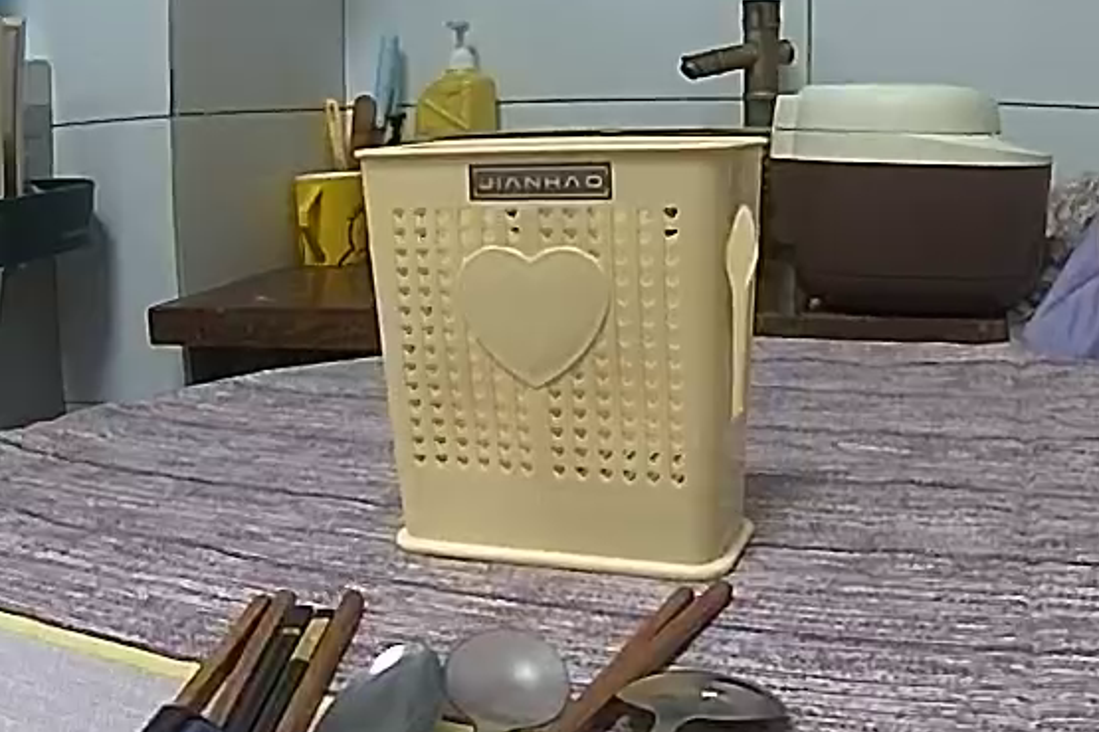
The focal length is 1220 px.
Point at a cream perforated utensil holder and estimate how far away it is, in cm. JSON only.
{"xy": [559, 279], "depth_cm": 41.8}
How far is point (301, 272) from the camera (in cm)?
127.2
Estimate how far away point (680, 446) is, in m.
0.426
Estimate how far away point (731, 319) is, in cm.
42.5
